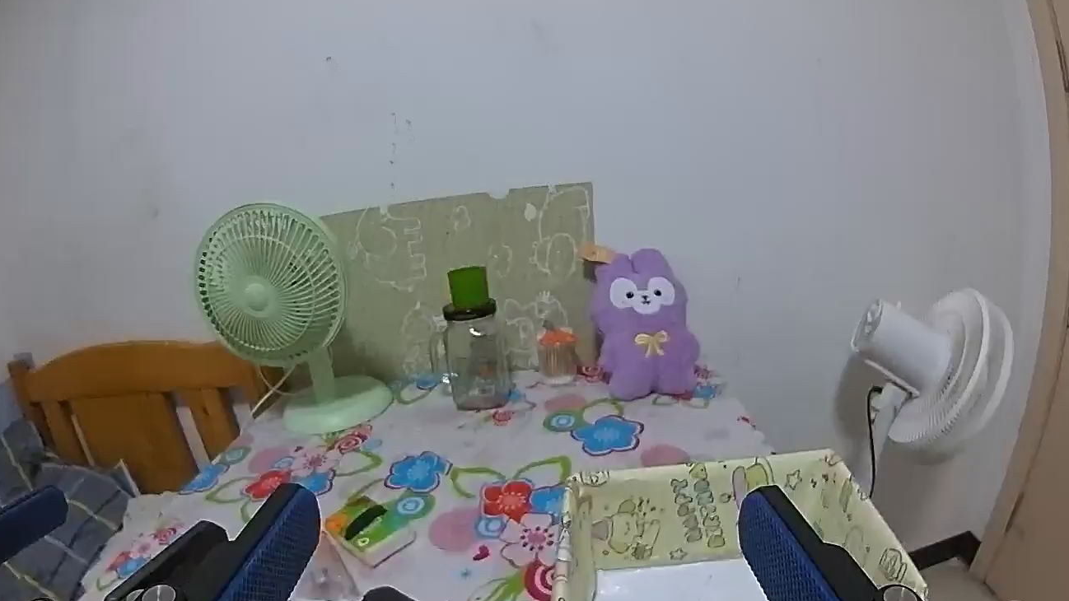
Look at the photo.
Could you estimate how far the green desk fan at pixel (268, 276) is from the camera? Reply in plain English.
0.546 meters.
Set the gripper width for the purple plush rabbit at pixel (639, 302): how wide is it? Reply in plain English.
I'd estimate 0.120 meters.
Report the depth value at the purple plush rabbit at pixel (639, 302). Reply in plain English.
It's 0.672 meters away.
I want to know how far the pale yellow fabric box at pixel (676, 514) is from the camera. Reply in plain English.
Roughly 0.328 meters.
